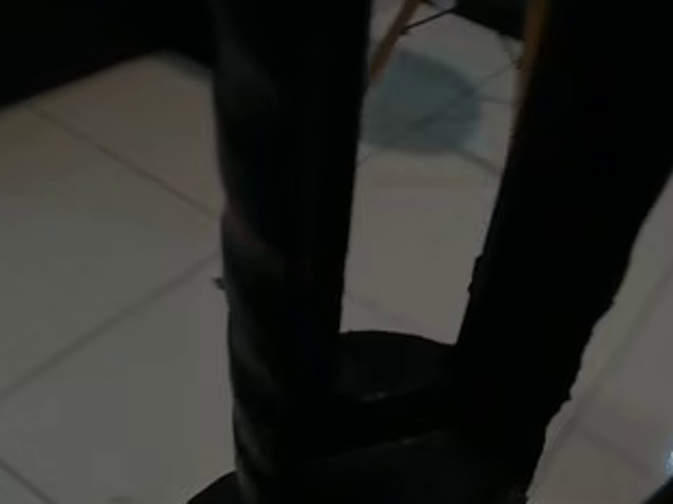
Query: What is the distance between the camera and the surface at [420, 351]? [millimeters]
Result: 70
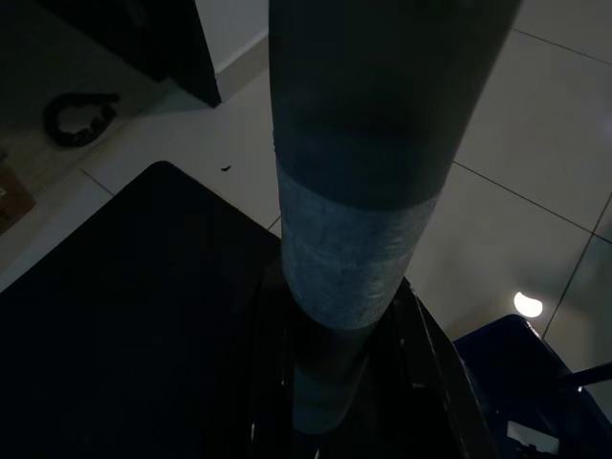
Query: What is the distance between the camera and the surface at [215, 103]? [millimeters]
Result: 1057
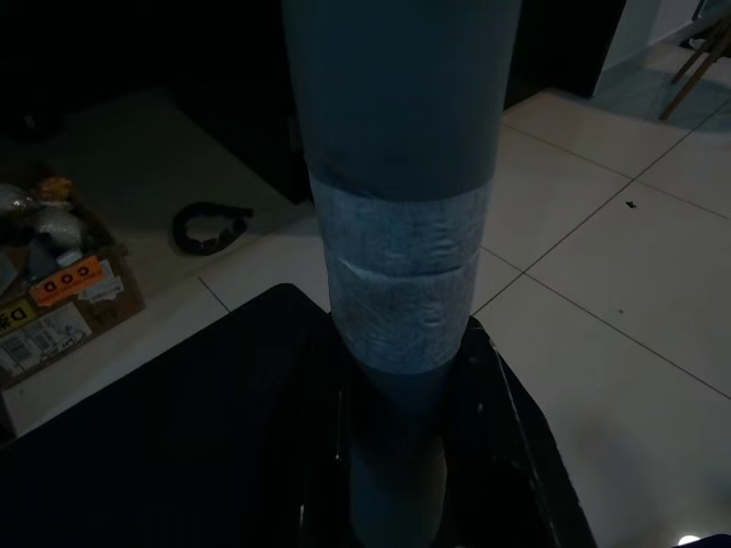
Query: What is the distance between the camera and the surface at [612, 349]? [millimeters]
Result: 923
